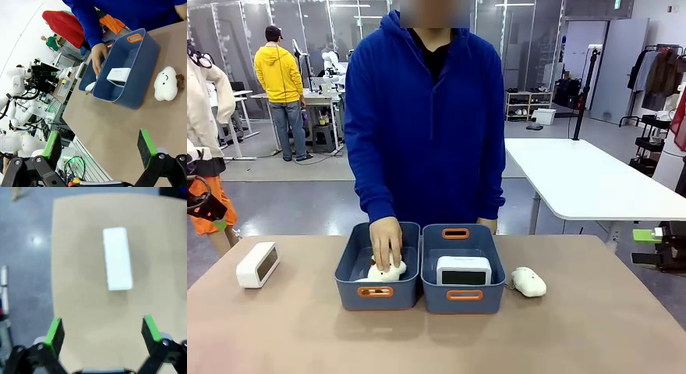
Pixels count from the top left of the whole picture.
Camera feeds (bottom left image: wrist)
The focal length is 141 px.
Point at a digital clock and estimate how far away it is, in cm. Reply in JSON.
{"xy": [116, 258], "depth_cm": 28.5}
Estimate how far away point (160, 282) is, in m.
0.359
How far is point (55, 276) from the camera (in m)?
0.357
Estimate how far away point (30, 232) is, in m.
1.126
